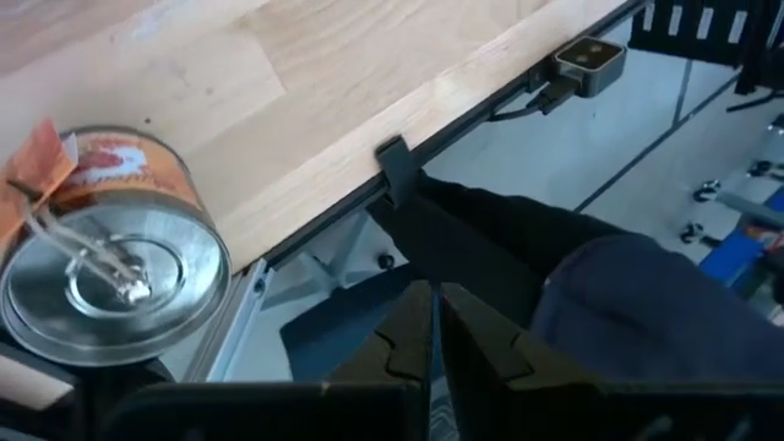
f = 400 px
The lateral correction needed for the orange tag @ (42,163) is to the left.
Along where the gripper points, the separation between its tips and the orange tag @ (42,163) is 42 mm.
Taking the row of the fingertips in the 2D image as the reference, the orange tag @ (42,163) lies above it.
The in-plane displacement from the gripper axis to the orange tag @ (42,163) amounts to 136 mm to the left and 28 mm up.
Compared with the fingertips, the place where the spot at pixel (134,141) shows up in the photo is higher.
